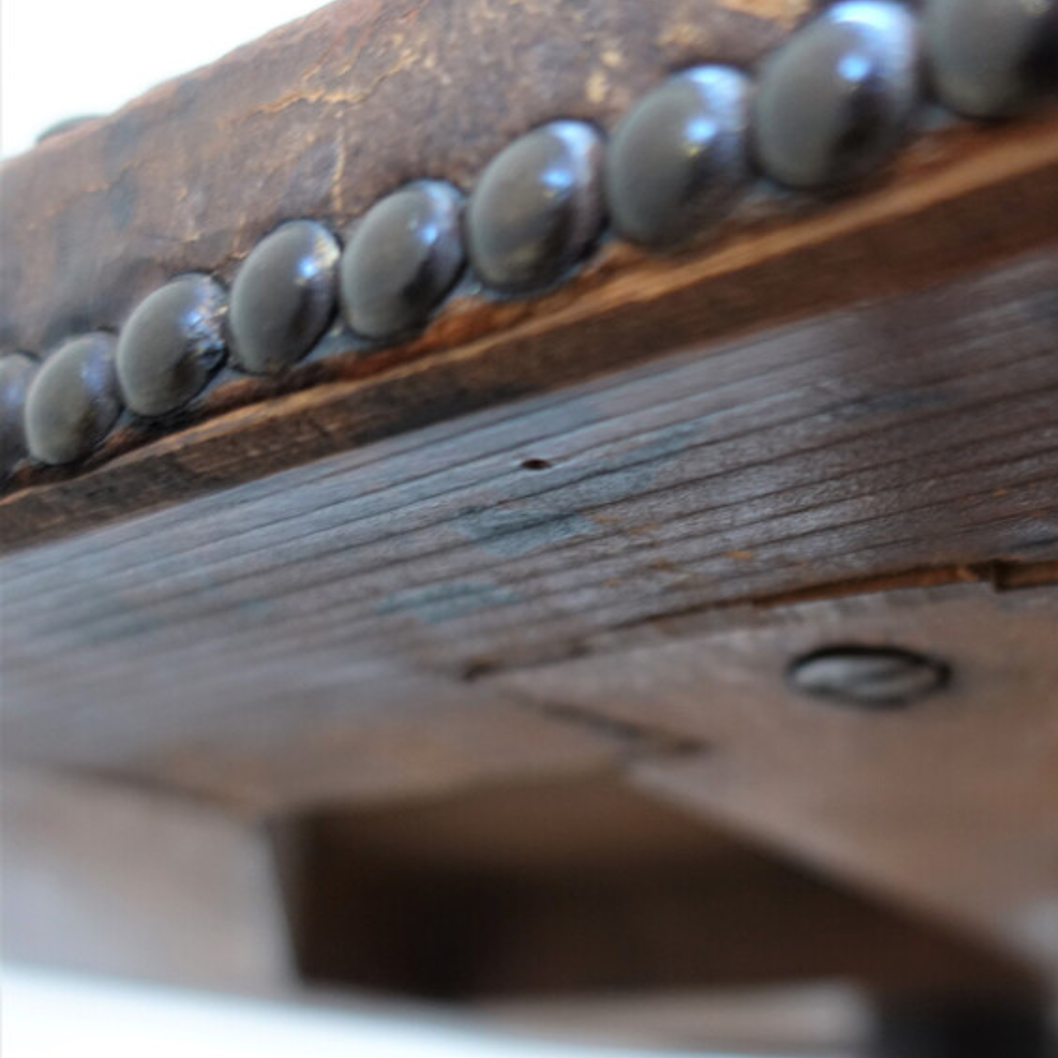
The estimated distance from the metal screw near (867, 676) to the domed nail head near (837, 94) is 2.0 in.
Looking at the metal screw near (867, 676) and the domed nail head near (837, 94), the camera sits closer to the domed nail head.
